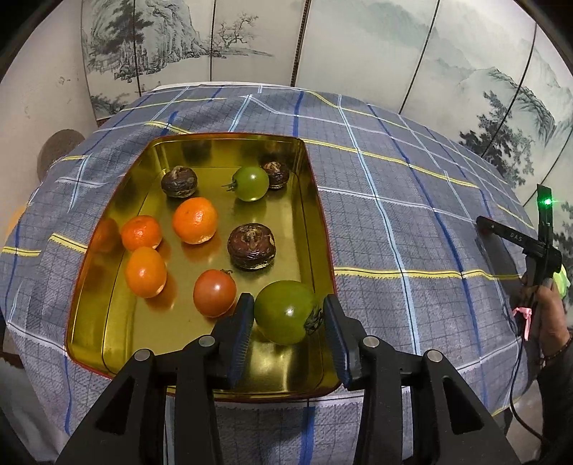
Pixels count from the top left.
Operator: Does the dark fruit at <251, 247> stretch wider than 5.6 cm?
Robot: No.
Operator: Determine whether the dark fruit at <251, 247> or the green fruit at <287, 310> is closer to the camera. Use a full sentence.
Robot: Comparing the dark fruit at <251, 247> with the green fruit at <287, 310>, the nearer to the camera is the green fruit.
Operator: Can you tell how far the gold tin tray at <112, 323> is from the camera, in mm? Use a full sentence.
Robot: The gold tin tray at <112, 323> sits 128 mm from the camera.
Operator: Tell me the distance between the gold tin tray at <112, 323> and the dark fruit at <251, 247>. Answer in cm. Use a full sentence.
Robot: As the crow flies, the gold tin tray at <112, 323> to the dark fruit at <251, 247> is 13.6 cm.
